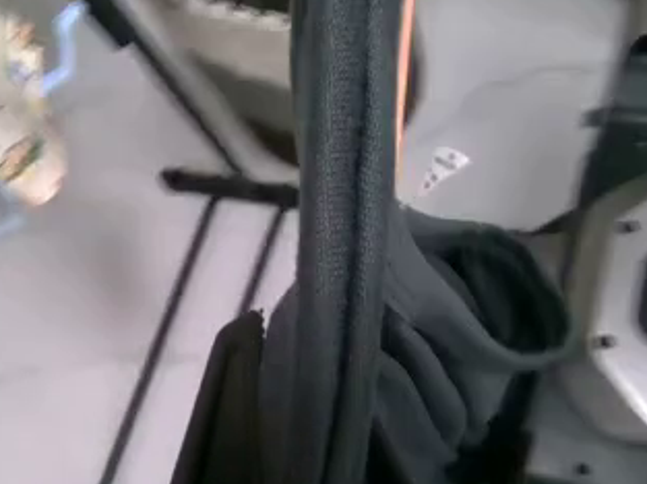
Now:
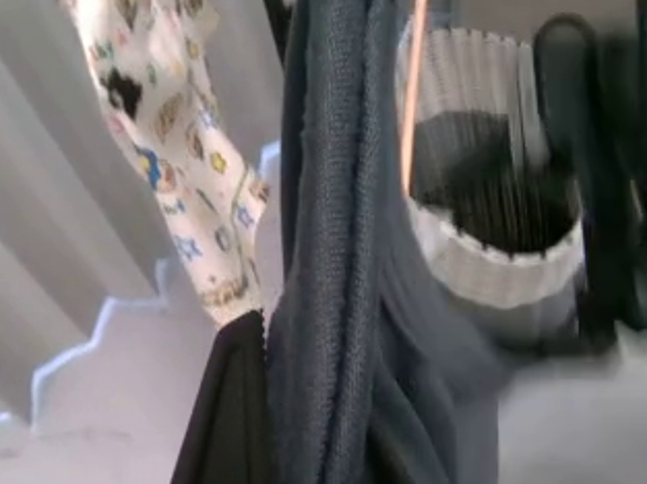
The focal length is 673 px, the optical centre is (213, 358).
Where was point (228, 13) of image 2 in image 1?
out of view
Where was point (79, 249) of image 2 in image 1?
out of view
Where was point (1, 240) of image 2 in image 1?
out of view
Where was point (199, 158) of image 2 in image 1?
out of view
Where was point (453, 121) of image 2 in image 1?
out of view
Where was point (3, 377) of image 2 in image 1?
out of view
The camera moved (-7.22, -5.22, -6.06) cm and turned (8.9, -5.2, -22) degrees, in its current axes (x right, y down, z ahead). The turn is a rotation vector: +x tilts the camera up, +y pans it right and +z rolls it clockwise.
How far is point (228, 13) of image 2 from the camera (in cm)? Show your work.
Same point in image 1: out of view, so can't triangulate
Depth by eye ~ 144.6 cm
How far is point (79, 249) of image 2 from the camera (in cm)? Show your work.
Same point in image 1: out of view, so can't triangulate
Depth by eye ~ 148.3 cm
